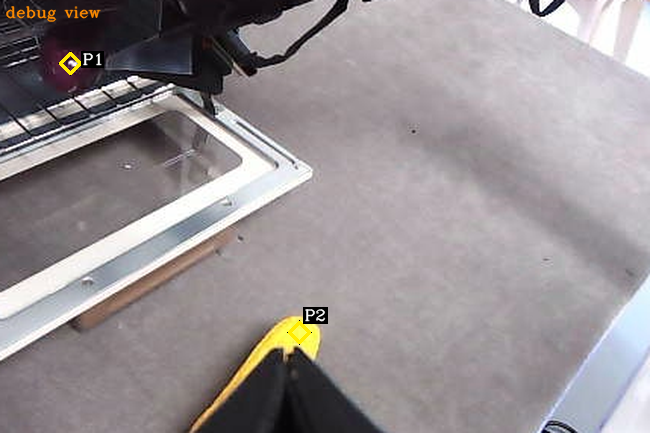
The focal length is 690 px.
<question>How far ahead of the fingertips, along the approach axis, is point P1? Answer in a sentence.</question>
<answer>The forward distance from the fingertips along the approach axis to point P1 is 15.5 inches.</answer>
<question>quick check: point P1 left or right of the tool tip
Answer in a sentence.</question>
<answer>In the photo, point P1 is found to the left of the gripper.</answer>
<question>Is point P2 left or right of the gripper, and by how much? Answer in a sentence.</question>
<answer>To be in line with point P2, the fingertips should slide 0.3 inches right.</answer>
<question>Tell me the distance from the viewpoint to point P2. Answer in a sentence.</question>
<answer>The depth of point P2 is 17.6 inches.</answer>
